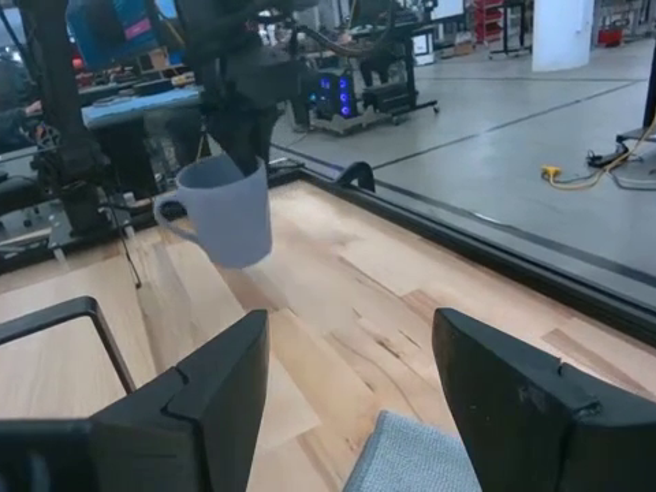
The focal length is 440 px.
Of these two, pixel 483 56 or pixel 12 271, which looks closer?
pixel 12 271

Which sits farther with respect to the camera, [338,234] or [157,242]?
[157,242]

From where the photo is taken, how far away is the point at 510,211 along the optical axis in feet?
9.010

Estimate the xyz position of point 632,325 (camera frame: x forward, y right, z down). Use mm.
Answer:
(344, 230, 61)

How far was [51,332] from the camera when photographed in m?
0.465

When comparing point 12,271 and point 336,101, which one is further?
point 336,101

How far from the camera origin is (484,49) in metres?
6.422

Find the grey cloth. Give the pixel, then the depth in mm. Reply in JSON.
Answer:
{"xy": [409, 458], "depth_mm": 251}

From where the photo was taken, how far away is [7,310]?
0.528 m

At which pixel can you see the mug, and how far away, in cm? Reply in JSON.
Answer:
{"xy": [228, 207], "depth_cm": 42.5}

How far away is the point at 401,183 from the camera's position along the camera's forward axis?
3.447 metres

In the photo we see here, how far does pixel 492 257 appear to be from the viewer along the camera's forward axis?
45.3cm

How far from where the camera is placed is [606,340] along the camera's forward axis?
0.343 meters

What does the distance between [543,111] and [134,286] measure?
490.3 cm

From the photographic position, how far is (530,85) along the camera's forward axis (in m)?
5.368

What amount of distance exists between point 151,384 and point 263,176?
0.388m

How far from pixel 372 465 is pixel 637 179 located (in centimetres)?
328.6

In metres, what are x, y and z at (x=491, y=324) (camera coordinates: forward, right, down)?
(0.379, 0.137, 0.066)

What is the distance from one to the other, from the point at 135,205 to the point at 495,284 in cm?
60.5
